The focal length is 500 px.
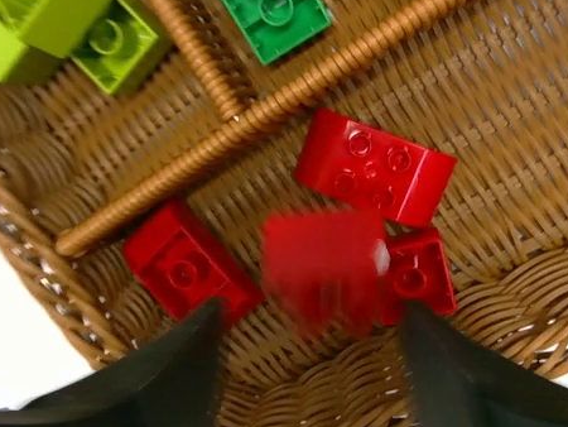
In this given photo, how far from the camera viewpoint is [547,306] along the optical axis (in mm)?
181

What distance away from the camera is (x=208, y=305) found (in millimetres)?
135

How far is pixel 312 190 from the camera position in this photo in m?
0.22

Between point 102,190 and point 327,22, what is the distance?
128 millimetres

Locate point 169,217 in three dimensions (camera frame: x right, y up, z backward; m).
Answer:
(-0.048, -0.002, -0.214)

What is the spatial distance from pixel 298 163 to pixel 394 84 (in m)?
0.05

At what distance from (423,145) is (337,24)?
0.06 m

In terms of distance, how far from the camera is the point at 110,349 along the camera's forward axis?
19.7 cm

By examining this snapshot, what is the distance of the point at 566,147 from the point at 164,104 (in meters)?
0.17

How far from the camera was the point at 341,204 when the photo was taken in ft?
0.72

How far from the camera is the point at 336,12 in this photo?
204 millimetres

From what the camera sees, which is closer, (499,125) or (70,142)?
(499,125)

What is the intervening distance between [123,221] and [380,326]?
0.12 m

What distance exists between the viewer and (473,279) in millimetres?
215

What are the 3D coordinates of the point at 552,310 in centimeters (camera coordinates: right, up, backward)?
(10.0, -3.6, -17.6)

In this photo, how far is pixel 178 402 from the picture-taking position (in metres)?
0.10

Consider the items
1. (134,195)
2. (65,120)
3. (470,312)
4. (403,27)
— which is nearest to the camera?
(403,27)

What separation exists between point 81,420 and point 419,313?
0.279 ft

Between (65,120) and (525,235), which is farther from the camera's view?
(65,120)

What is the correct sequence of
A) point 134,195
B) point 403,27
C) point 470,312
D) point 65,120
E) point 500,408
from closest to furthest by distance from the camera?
point 500,408
point 403,27
point 134,195
point 470,312
point 65,120

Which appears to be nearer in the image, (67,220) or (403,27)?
(403,27)

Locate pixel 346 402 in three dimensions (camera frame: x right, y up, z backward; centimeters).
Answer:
(2.6, -7.8, -20.1)

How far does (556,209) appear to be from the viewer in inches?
7.99
